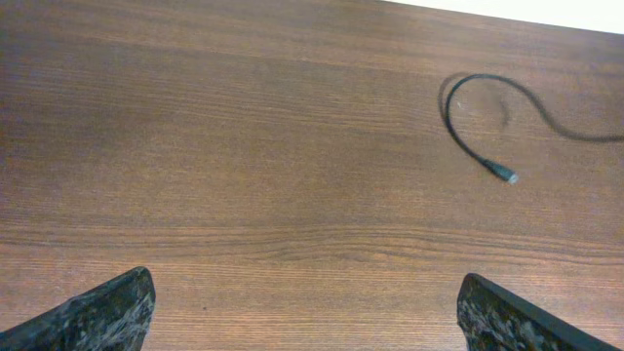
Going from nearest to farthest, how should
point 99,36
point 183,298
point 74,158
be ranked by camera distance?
point 183,298 < point 74,158 < point 99,36

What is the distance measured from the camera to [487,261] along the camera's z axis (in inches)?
14.88

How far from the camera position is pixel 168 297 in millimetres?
313

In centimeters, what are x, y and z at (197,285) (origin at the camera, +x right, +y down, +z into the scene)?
(-11.8, 11.1, 32.1)

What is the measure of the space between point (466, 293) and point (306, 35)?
455 mm

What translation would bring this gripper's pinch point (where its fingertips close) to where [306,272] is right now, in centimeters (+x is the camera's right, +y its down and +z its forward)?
(-0.6, 7.1, 24.7)

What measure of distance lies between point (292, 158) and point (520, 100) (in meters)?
0.372

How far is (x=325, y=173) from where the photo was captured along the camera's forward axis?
391 millimetres

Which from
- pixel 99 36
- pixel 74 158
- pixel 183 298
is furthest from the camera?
pixel 99 36

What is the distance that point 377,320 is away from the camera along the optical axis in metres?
0.334

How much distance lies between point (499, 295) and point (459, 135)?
1.342 ft

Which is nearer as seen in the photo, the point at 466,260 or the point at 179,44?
the point at 466,260

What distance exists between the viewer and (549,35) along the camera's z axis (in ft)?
1.822

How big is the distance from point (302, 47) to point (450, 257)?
1.142 feet

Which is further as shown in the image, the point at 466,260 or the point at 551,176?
the point at 551,176

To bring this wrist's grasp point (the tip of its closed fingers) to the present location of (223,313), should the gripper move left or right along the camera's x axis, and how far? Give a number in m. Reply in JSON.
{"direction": "left", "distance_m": 0.088}

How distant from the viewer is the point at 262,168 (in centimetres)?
38.1

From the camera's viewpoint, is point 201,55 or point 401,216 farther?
point 201,55

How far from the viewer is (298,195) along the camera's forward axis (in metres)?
0.375

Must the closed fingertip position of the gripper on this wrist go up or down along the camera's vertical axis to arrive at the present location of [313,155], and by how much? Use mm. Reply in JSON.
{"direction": "up", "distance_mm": 59}

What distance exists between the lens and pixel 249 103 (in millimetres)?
412

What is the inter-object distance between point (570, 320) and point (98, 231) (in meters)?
0.537

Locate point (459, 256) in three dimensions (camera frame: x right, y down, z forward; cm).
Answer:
(17.5, 9.6, 37.5)

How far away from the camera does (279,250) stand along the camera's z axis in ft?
1.139

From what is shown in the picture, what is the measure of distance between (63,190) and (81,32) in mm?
225

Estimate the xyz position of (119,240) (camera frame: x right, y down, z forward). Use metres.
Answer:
(-0.201, 0.067, 0.327)

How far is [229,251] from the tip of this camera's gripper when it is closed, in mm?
263
